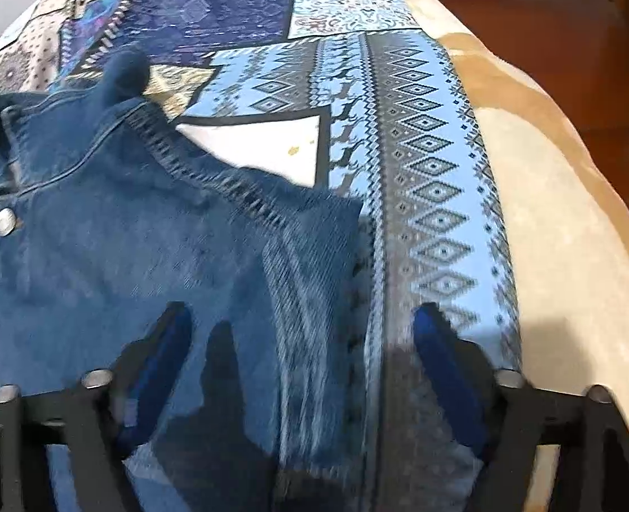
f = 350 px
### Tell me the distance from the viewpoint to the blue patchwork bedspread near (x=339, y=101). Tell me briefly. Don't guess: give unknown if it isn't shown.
Looks like 18.9 cm.

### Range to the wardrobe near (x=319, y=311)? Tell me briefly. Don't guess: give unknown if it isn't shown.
unknown

